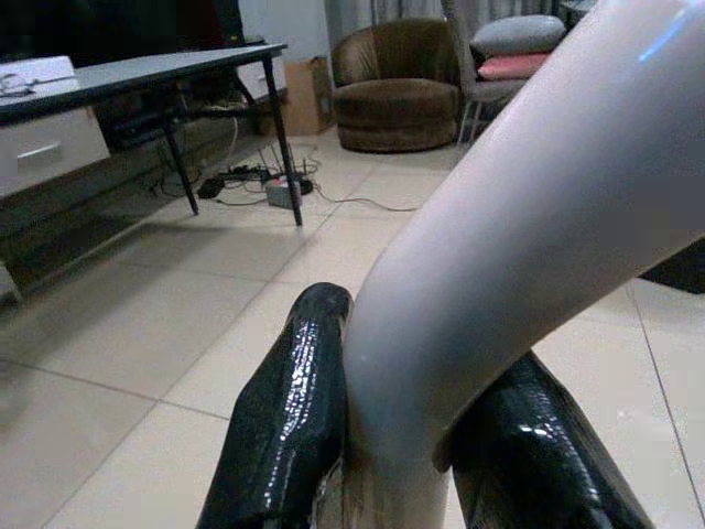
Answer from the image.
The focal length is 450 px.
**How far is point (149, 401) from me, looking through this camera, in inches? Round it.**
Maybe 38 inches.

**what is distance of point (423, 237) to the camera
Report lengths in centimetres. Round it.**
About 6 centimetres.

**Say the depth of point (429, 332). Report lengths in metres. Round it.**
0.06 metres.

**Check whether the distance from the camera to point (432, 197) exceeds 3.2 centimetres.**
Yes

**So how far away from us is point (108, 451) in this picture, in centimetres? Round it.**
89 centimetres or so.

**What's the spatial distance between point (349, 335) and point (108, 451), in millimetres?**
Best guess: 1022 millimetres.

